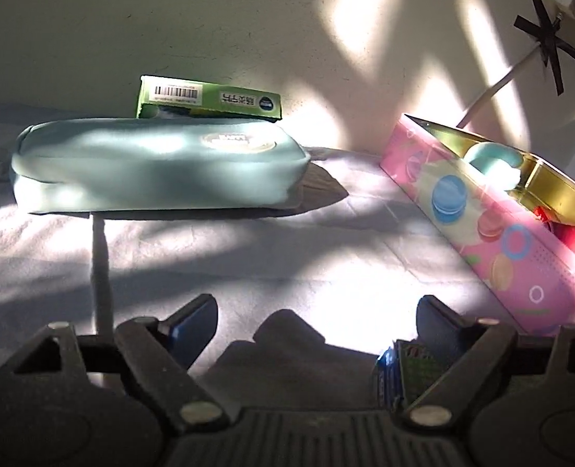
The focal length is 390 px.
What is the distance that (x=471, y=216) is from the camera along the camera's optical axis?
1.031 feet

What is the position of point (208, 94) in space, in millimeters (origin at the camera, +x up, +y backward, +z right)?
(115, -307, -67)

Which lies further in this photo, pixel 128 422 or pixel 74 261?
pixel 74 261

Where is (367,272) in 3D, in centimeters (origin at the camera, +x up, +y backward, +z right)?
(-2.7, -26.5, 5.5)

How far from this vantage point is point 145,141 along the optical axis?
0.801 feet

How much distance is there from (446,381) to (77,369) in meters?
0.078

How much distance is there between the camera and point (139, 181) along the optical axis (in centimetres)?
22.5

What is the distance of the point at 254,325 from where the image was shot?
0.650ft

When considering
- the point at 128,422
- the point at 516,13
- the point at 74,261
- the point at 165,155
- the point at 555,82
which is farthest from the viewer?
the point at 555,82

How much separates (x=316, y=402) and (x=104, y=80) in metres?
0.359

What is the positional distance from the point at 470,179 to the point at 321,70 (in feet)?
0.680

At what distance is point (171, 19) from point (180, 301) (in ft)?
0.943

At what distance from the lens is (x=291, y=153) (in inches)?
11.27

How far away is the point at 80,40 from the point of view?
0.316 meters

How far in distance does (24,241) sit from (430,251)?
30.1cm

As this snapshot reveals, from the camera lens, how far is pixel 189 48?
1.171 ft

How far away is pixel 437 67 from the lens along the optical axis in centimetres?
44.2

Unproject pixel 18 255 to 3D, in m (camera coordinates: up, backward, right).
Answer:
(-0.015, -0.181, -0.152)

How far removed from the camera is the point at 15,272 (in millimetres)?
171

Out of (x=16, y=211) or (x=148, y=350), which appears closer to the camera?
(x=148, y=350)

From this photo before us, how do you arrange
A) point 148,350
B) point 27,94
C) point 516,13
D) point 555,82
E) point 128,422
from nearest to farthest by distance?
point 128,422, point 148,350, point 27,94, point 516,13, point 555,82

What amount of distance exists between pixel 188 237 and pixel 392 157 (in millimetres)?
285

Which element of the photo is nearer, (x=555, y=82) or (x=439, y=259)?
(x=439, y=259)
